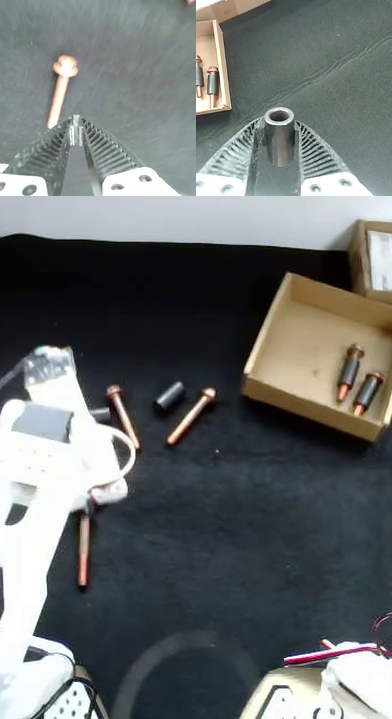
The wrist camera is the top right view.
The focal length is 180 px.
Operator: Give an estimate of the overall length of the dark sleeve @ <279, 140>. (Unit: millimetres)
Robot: 41 mm or so.
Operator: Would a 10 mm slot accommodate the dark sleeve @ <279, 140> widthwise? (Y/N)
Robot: N
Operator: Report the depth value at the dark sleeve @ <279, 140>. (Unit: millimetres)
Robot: I'd say 118 mm.
